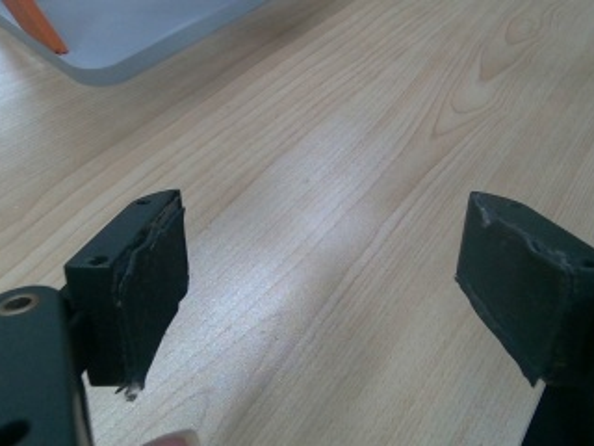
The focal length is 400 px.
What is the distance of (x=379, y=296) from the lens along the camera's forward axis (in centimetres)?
17.6

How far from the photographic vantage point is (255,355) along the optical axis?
0.159m

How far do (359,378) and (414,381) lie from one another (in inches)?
0.86

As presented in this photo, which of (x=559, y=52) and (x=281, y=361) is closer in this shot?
(x=281, y=361)

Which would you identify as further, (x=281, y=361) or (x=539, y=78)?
(x=539, y=78)

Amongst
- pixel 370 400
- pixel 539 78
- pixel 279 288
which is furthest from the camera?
pixel 539 78

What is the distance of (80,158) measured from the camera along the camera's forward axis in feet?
0.689

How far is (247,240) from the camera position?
188 millimetres

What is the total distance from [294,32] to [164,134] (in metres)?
0.130

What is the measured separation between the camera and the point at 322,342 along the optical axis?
163mm

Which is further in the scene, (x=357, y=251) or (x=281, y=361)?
(x=357, y=251)

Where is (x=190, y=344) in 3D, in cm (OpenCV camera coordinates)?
(-4.2, 4.8, 16.0)

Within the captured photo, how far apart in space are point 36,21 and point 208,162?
13.3 cm

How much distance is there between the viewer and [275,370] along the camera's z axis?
0.156 meters

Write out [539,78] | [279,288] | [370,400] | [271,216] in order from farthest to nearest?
[539,78]
[271,216]
[279,288]
[370,400]

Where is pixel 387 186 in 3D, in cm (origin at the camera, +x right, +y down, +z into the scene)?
(4.7, -1.9, 21.1)

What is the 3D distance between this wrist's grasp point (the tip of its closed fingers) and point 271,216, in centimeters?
9.0

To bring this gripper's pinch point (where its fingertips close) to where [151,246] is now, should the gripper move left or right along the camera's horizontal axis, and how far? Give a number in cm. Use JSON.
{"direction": "left", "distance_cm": 3.7}

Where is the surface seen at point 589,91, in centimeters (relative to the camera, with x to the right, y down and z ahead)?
(19.7, -8.8, 26.8)

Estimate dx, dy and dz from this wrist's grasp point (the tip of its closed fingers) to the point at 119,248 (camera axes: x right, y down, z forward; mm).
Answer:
(-40, 9, -28)

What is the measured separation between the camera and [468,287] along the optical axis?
3.99 inches

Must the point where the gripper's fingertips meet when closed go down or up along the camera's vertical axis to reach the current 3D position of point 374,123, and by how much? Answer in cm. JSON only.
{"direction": "up", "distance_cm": 5.4}

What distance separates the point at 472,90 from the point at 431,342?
0.177 meters

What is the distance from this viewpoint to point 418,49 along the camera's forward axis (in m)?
0.284

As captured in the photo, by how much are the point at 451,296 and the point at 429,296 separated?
0.033ft

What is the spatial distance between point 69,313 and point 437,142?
0.210 m

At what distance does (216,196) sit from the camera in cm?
20.2
